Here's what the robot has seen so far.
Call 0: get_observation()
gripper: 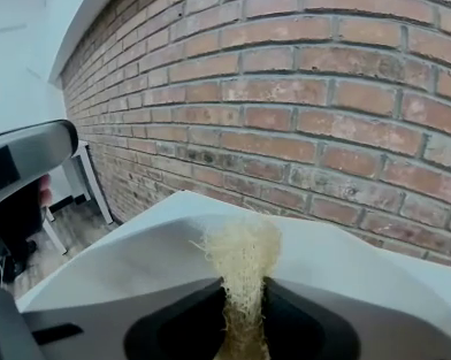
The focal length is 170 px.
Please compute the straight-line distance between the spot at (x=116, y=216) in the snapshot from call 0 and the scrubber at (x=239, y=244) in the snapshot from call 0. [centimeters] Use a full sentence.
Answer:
The distance separating the spot at (x=116, y=216) in the snapshot from call 0 and the scrubber at (x=239, y=244) in the snapshot from call 0 is roughly 170.8 centimeters.
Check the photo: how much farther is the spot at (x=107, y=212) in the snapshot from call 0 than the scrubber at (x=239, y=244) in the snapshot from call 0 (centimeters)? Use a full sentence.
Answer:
The difference in camera distance, the spot at (x=107, y=212) in the snapshot from call 0 minus the scrubber at (x=239, y=244) in the snapshot from call 0, is 138.2 centimeters.
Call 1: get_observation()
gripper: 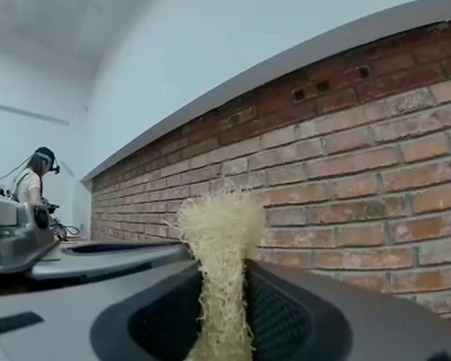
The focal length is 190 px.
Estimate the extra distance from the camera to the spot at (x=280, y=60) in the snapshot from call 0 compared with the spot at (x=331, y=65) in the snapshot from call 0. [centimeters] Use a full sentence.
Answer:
The spot at (x=280, y=60) in the snapshot from call 0 sits deeper in the scene than the spot at (x=331, y=65) in the snapshot from call 0, by 5.0 centimeters.
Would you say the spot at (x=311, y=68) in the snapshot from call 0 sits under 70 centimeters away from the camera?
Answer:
Yes
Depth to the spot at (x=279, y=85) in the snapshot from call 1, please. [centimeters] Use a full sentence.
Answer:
The range from the camera to the spot at (x=279, y=85) in the snapshot from call 1 is 58.6 centimeters.
